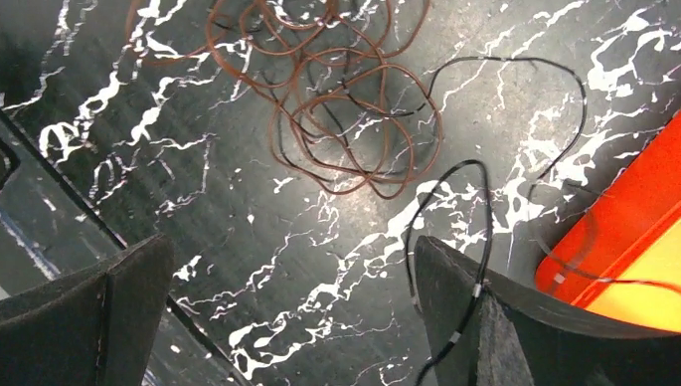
Prompt: From the camera, how far is the spot at (187, 32)?
1. 38.9 cm
2. 26.6 cm
Response: 2. 26.6 cm

Prompt: Estimate depth: the spot at (535, 298).
1. 16.1 cm
2. 28.7 cm
3. 9.0 cm
Response: 3. 9.0 cm

Prompt: i need the depth for the spot at (167, 334)
1. 10.5 cm
2. 61.0 cm
3. 18.8 cm
4. 33.9 cm
Response: 4. 33.9 cm

Prompt: Work out how far the spot at (187, 32) is from the spot at (425, 167).
1. 17.2 cm
2. 25.1 cm
Response: 1. 17.2 cm

Prompt: I need the actual distance from the spot at (535, 298) to the spot at (497, 314), not the on-screen one. Measure in centimeters.
Response: 1.0 cm

Prompt: Relative to the spot at (497, 314), how far back does the spot at (212, 360) sit?
1. 39.9 cm
2. 25.3 cm
3. 62.8 cm
Response: 2. 25.3 cm

Prompt: Any idea how far the spot at (284, 316) is from the spot at (212, 360)?
1. 17.2 cm
2. 7.9 cm
Response: 2. 7.9 cm

